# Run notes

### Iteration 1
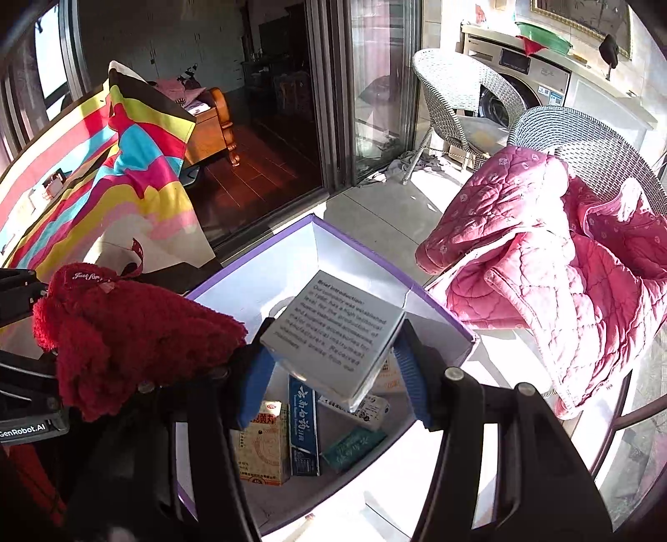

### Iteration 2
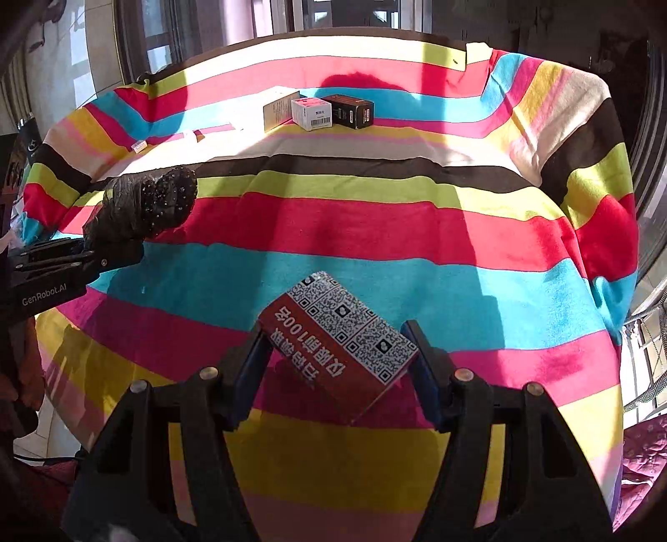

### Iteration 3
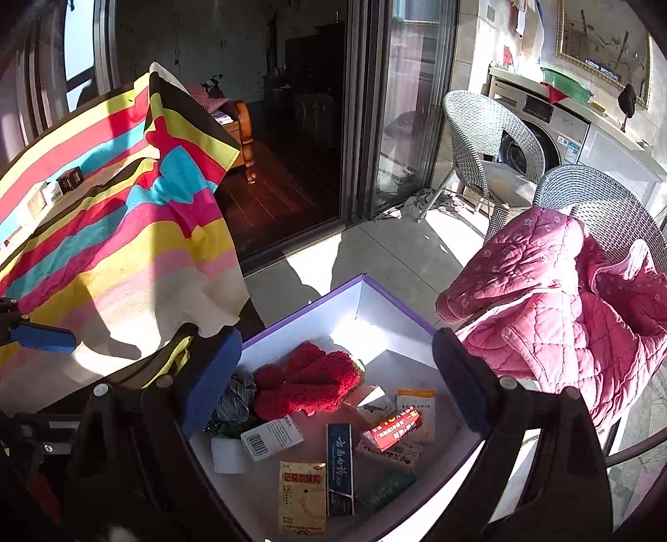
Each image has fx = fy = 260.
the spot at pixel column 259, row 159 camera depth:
1843 mm
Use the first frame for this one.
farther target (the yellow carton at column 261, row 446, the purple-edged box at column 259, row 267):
the purple-edged box
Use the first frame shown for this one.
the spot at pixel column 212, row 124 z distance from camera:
1213 mm
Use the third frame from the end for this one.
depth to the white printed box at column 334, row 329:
94 mm
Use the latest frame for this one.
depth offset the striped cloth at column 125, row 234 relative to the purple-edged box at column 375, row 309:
-143 mm
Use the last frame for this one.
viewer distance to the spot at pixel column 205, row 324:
168 mm
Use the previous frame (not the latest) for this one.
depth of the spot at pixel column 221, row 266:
167 mm
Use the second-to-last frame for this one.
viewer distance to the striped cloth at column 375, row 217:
190 mm
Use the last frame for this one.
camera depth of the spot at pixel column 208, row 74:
2866 mm
